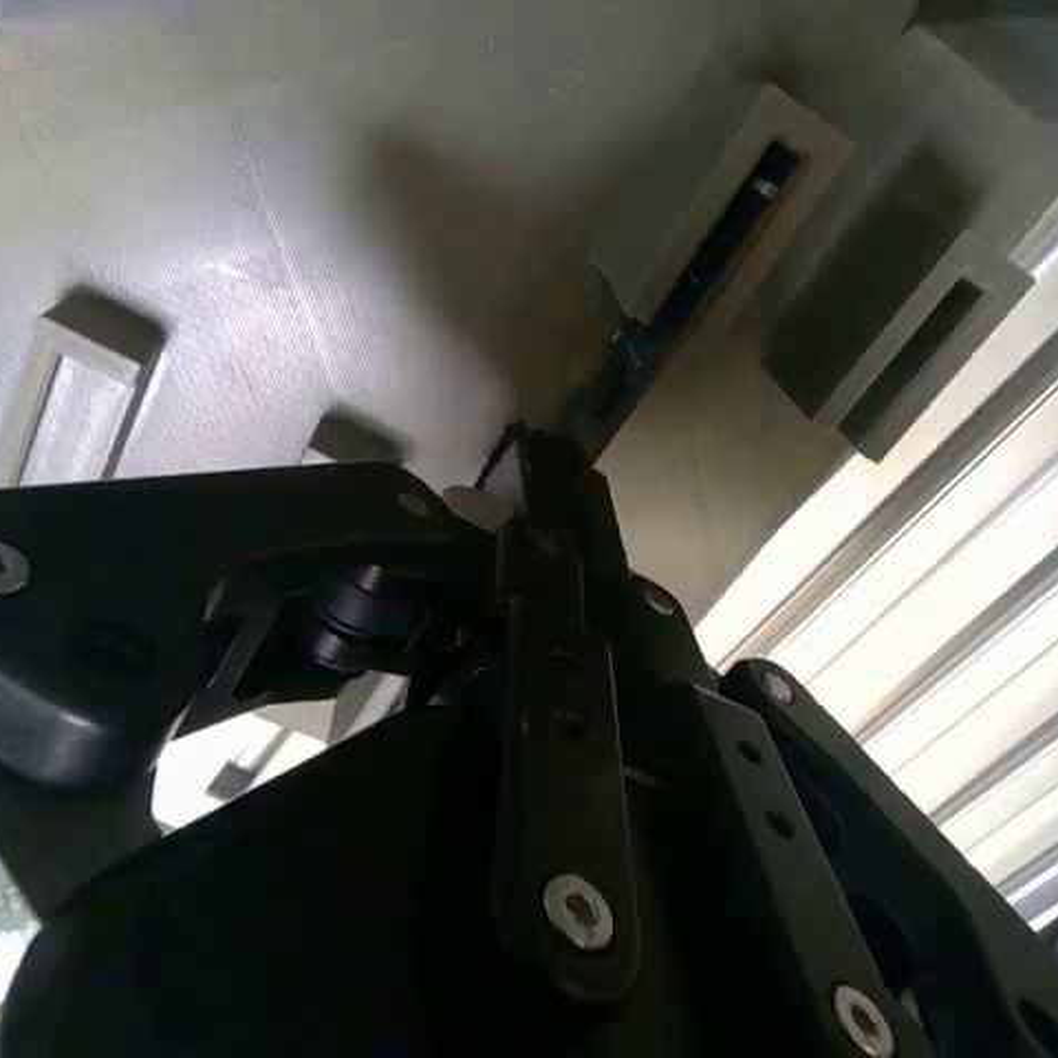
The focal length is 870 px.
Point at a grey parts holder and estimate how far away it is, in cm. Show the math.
Pixel: (913, 292)
Edges: (807, 415), (964, 230)
Size in pixels = sqrt((964 - 807)**2 + (415 - 230)**2) = 243 px
Actual size ~ 3.5 cm
Distance = focal length * actual size / size in pixels = 870 * 3.5 / 243 = 12.5 cm
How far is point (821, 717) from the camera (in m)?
0.11
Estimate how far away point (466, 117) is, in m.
0.13
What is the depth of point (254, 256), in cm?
14.3
